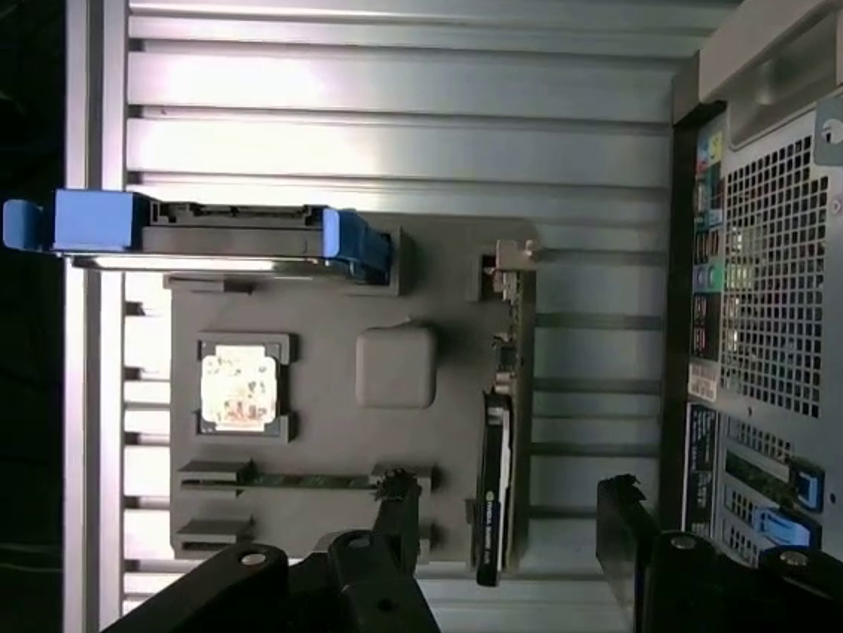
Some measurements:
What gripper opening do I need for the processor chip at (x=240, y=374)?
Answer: Approximately 4.4 cm.
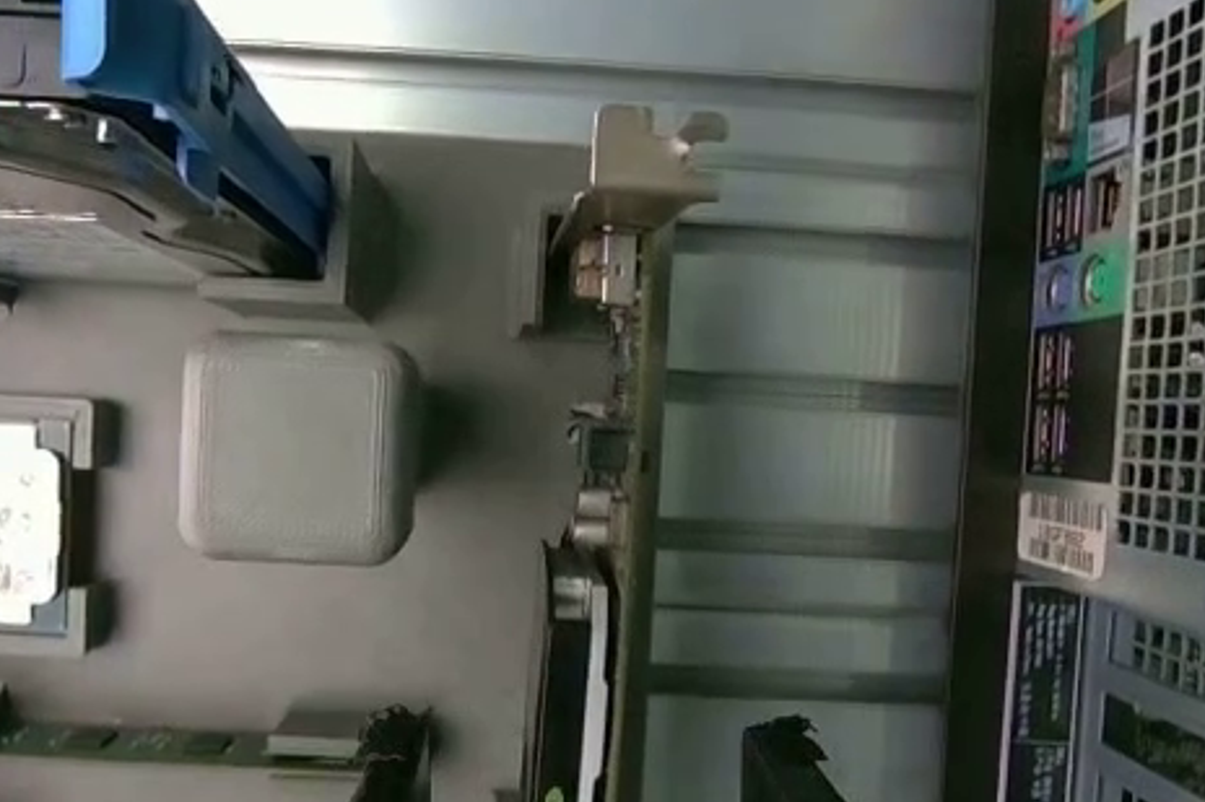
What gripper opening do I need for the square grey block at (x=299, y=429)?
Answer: Approximately 2.9 cm.
